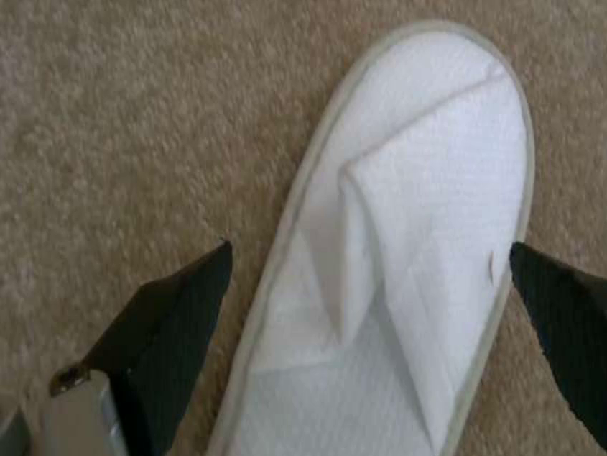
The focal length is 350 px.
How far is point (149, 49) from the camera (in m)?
0.172
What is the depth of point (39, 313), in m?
0.135
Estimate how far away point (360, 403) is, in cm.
14.7
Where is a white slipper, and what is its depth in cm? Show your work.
Pixel: (376, 311)
Opposite edges: (274, 245), (498, 320)
Size in the image = sqrt((498 - 274)^2 + (320 - 245)^2) = 236 px
Actual size ≈ 11.2 cm
Depth = focal length * actual size / size in the image = 350 * 11.2 / 236 = 16.6 cm
